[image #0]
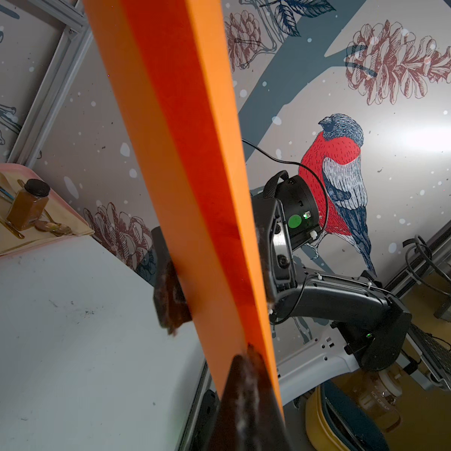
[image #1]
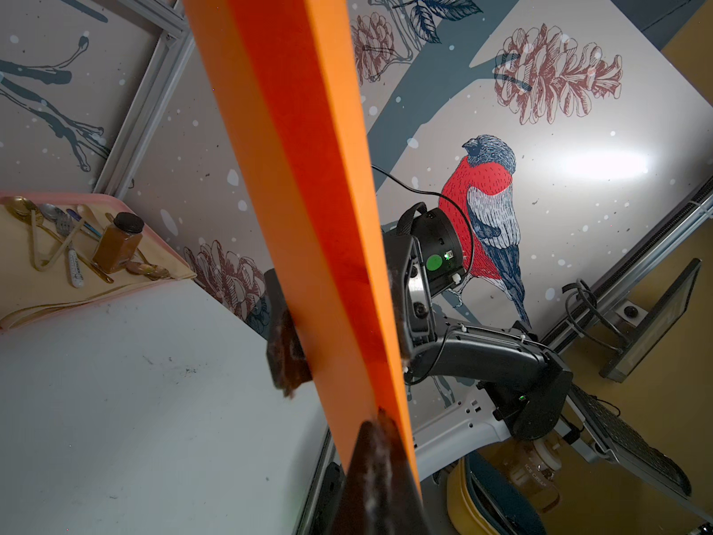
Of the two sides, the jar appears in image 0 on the left.
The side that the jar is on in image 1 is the left.
